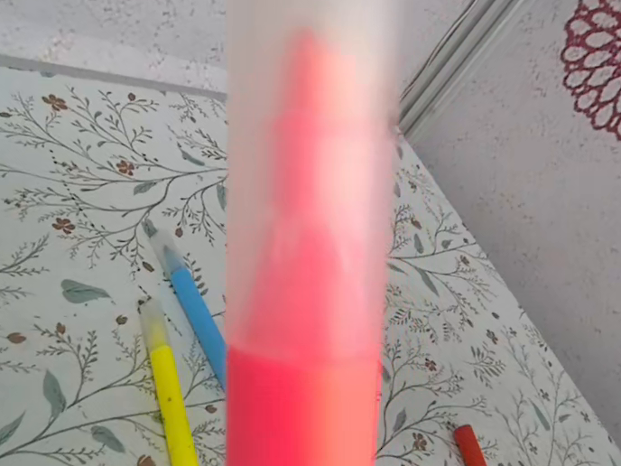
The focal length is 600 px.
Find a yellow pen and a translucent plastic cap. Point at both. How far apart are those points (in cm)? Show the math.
Yellow pen: at (181, 449), depth ≈ 36.5 cm
Translucent plastic cap: at (290, 129), depth ≈ 5.0 cm
Offset in the image plane ≈ 11.7 cm
Depth offset = 36.5 - 5.0 = 31.5 cm
Distance = √(offset in the image plane² + depth offset²) = √(11.7² + 31.5²) = 33.6 cm
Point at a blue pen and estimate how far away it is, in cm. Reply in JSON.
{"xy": [188, 294], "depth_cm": 44.2}
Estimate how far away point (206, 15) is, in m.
0.609
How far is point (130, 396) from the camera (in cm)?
38.0
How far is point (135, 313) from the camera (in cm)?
41.8
